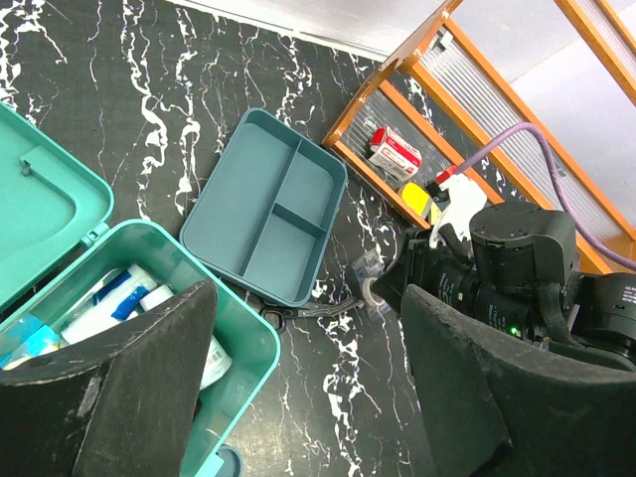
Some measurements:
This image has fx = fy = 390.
Measured from the camera, the closer of the point at (x=239, y=127) and the point at (x=515, y=241) is the point at (x=515, y=241).
Weighing the point at (x=566, y=443) against the point at (x=469, y=212) for camera distance, the nearer is the point at (x=566, y=443).
The additional distance from the camera to the point at (x=544, y=281), beyond the point at (x=484, y=342), is 207 millimetres.
The camera is separated from the point at (x=186, y=27) by 492 millimetres.
distance from the point at (x=484, y=342) to the point at (x=566, y=443) is roughly 32 millimetres
